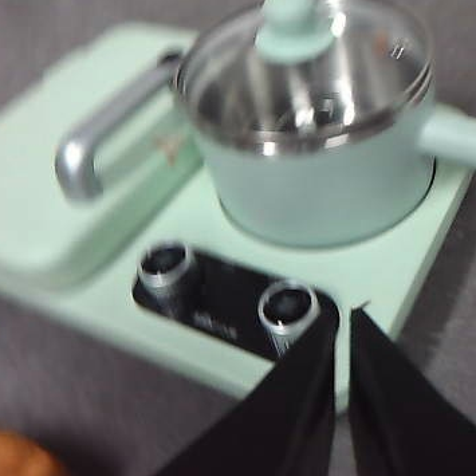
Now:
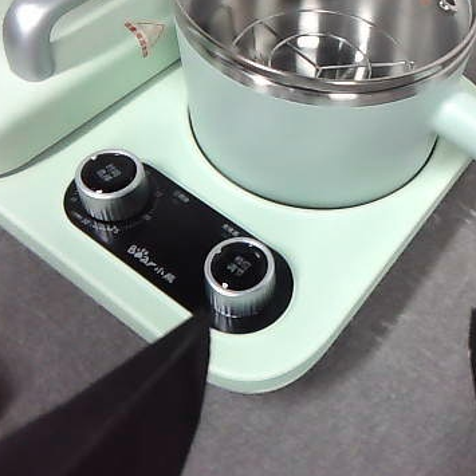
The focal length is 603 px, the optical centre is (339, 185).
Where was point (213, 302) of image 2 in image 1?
[274, 343]
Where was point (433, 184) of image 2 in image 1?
[443, 201]
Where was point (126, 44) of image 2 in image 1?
[156, 158]
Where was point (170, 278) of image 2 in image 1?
[233, 330]
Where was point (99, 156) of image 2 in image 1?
[153, 246]
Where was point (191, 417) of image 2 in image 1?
on the gripper
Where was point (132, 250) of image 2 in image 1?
[196, 316]
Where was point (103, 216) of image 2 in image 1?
[166, 294]
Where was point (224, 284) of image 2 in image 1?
[279, 322]
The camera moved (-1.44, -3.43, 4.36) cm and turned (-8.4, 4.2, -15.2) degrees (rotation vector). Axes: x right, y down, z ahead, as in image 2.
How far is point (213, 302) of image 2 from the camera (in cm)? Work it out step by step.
Match in image 1: (274, 343)
Lens distortion: small
Corrected for the turn = (274, 343) rotated by (8.4, -4.2, 15.2) degrees = (204, 226)
Disparity in y = 226 - 302 = -76 px
Pixels from centre = 226 - 185 = 41 px
Depth = (focal length × move down - pixels from centre × move ahead) / disparity = (603 × (-3.43) - 41 × 4.36) / (-76) = (-2068.29 - 178.76) / (-76) = -2247.05 / (-76) = 29.6 cm
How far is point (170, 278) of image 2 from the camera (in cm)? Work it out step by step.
Match in image 1: (233, 330)
Lens distortion: small
Corrected for the turn = (233, 330) rotated by (8.4, -4.2, 15.2) degrees = (167, 203)
Disparity in y = 203 - 278 = -75 px
Pixels from centre = 203 - 185 = 18 px
Depth = (focal length × move down - pixels from centre × move ahead) / disparity = (603 × (-3.43) - 18 × 4.36) / (-75) = (-2068.29 - 78.48) / (-75) = -2146.77 / (-75) = 28.6 cm
